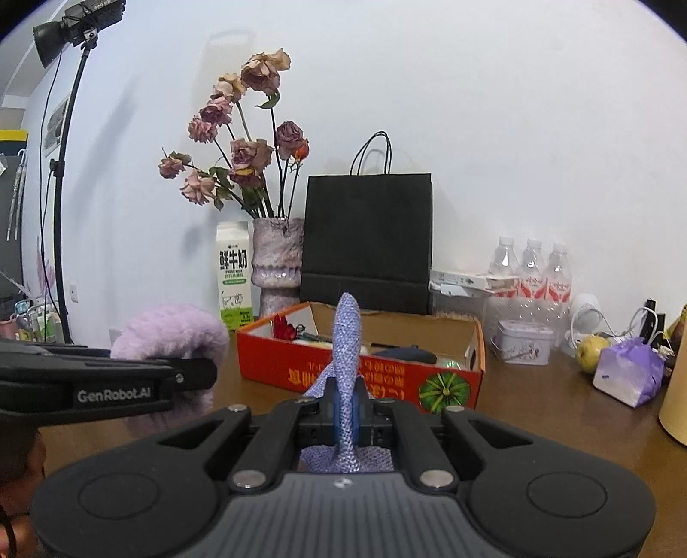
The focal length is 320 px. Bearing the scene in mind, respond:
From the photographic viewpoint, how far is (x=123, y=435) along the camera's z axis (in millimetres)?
273

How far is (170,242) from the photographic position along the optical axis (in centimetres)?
88.0

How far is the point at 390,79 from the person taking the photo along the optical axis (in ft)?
1.932

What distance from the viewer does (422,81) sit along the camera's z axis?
569mm

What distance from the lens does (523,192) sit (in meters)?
0.559

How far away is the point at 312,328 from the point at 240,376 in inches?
8.02

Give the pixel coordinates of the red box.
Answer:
[365, 373]

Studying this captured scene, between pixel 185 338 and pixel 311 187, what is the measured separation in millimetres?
510

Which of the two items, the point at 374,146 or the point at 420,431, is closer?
the point at 420,431

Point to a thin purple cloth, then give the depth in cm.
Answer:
(347, 343), 13.9 cm

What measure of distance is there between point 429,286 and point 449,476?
1.724 feet

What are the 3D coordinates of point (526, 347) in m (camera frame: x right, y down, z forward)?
(0.322, 0.068, 0.497)

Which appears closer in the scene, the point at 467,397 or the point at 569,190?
the point at 467,397

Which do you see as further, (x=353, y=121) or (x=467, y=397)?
(x=353, y=121)

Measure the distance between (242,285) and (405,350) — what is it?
0.395m

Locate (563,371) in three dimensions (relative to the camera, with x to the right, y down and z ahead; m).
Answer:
(0.387, 0.109, 0.458)

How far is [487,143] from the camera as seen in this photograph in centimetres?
56.0

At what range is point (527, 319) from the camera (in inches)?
22.14

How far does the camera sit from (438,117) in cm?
58.0
